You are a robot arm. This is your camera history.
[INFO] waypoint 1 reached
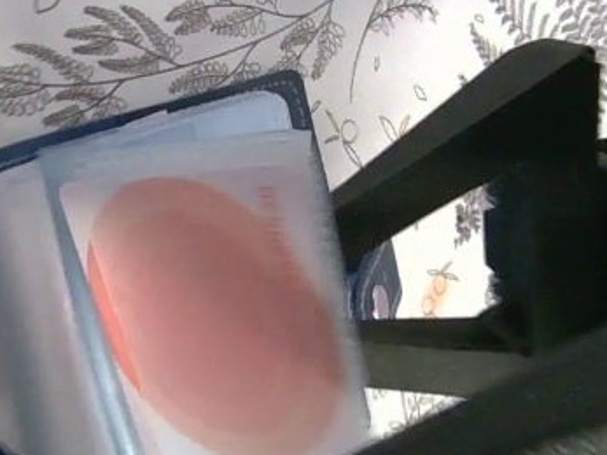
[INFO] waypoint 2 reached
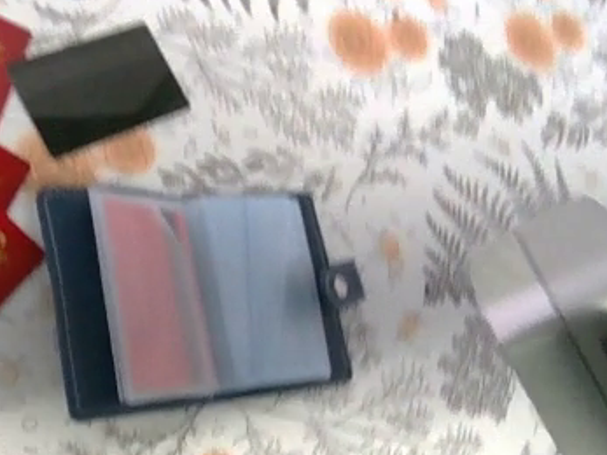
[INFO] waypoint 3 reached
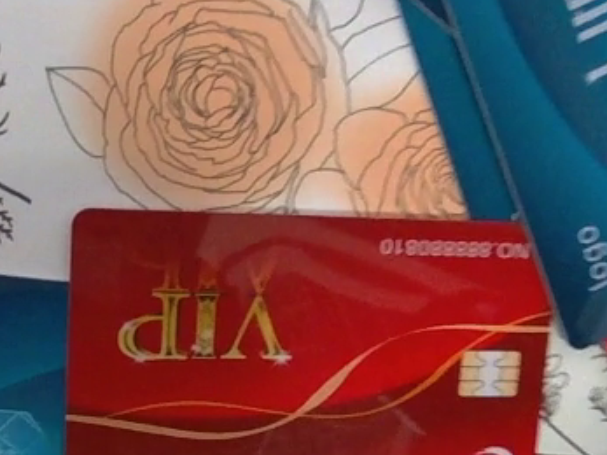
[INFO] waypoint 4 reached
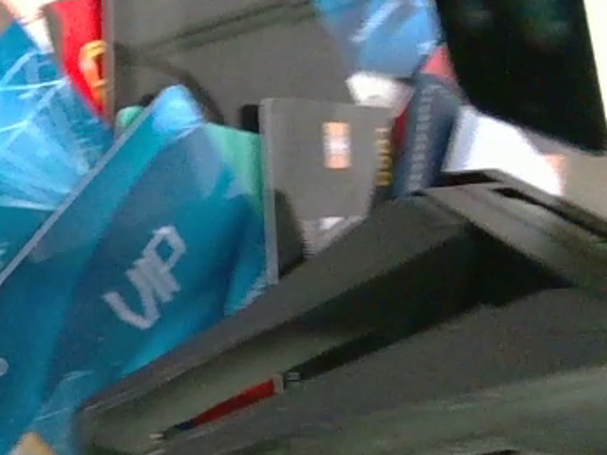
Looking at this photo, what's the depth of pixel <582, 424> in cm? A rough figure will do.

11 cm

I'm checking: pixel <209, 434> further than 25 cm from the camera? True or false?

false

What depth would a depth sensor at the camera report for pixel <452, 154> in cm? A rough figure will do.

24 cm

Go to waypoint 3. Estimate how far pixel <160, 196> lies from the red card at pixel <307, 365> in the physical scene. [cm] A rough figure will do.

4 cm

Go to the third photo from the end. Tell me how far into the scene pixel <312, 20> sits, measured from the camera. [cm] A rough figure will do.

47 cm

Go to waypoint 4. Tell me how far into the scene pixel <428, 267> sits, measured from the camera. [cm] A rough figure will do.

14 cm

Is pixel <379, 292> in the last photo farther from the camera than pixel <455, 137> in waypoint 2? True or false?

false

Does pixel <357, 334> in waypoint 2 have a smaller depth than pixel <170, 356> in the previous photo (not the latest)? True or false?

false

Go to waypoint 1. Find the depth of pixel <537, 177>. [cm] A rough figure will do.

14 cm

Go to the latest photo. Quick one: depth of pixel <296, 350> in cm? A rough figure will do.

14 cm

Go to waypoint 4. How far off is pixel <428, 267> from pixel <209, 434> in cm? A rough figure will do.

5 cm

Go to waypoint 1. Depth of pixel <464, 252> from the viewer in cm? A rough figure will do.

26 cm

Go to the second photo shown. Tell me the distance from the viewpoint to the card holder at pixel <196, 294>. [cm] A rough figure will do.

35 cm

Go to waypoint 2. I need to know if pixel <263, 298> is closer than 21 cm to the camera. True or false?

false

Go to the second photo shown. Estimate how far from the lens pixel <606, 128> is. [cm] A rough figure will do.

58 cm

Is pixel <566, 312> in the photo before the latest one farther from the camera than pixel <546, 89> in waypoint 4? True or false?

true

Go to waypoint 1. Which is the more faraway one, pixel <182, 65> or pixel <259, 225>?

pixel <182, 65>

